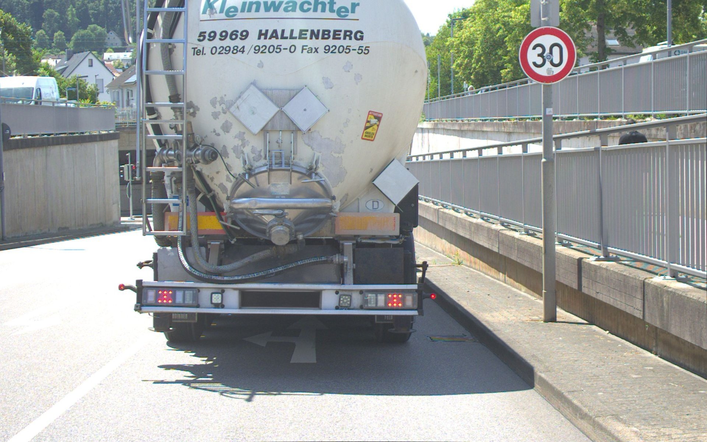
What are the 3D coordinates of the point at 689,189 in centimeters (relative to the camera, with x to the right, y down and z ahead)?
(267, -21, 995)

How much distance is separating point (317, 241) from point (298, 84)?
1.42 m

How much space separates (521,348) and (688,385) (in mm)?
2796

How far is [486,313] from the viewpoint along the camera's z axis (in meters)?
14.8

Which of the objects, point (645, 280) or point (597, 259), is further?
point (597, 259)

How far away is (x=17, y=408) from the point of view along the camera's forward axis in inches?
349

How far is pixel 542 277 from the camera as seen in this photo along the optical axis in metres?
16.5

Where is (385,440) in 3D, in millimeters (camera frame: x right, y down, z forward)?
(213, 1388, 7866)

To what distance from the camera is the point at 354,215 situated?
10.8 metres

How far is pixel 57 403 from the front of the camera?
9180 millimetres

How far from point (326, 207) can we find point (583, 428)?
276cm

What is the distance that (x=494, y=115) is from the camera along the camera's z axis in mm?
49578

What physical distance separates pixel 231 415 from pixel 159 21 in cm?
346

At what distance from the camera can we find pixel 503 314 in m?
14.7

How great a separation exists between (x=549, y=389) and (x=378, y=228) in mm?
2091

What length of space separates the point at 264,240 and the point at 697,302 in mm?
3655

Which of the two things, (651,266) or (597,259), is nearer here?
(651,266)

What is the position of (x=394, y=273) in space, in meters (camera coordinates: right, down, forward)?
(0.36, 0.47, 10.41)

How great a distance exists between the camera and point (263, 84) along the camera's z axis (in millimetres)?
10109

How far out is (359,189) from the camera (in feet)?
34.7

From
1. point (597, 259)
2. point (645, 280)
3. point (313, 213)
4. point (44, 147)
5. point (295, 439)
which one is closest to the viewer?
point (295, 439)

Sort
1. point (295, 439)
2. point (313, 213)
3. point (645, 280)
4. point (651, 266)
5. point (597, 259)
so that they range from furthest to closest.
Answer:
point (597, 259) > point (651, 266) > point (645, 280) > point (313, 213) > point (295, 439)

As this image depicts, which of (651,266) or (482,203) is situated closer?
(651,266)
